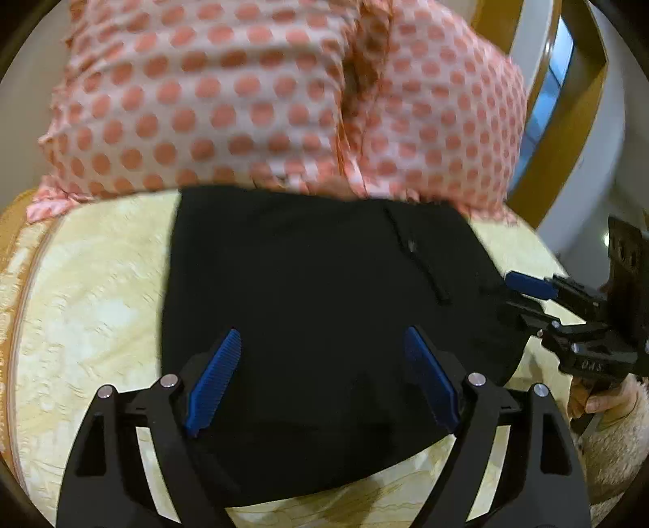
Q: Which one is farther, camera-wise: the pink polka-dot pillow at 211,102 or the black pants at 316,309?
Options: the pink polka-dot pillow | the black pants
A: the pink polka-dot pillow
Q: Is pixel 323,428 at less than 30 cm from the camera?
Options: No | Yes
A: Yes
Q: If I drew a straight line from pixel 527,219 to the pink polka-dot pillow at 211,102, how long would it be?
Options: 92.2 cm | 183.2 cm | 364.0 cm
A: 183.2 cm
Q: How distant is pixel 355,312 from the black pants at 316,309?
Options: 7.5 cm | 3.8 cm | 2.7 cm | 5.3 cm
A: 2.7 cm
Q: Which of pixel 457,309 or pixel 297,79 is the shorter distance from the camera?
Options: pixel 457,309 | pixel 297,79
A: pixel 457,309
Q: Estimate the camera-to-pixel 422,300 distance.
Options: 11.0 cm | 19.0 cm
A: 19.0 cm
